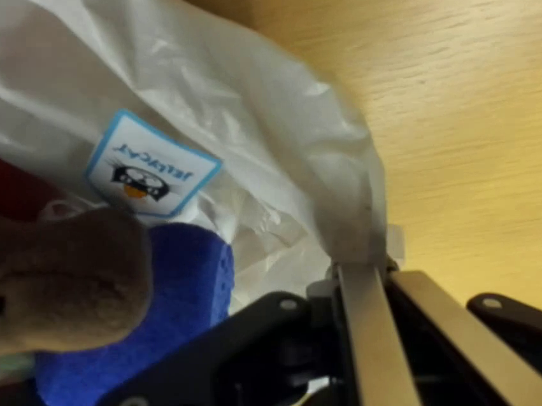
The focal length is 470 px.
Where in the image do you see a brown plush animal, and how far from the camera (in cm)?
(55,281), 12.0 cm

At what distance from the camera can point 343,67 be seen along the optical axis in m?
0.197

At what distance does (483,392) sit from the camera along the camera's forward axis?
0.083m

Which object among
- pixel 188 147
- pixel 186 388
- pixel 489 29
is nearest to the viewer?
pixel 186 388

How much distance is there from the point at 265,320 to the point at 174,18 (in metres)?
0.076

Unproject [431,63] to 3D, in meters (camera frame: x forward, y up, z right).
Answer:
(0.198, 0.059, 0.068)

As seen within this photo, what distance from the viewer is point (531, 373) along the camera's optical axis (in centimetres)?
8.5

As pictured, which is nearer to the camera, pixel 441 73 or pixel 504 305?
pixel 504 305

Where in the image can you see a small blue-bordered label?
[153,163]

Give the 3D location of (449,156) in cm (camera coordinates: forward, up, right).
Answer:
(23.9, 2.4, 9.1)

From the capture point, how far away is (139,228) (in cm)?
13.8

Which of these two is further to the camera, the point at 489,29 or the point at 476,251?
the point at 476,251

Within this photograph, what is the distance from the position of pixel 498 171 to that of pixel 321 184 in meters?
0.160

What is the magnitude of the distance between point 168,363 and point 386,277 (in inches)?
2.89

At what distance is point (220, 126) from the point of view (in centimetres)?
12.1

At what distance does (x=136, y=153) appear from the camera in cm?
13.3

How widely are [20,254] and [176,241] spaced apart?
2.02 inches

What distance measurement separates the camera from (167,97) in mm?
117

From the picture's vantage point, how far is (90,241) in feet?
0.409
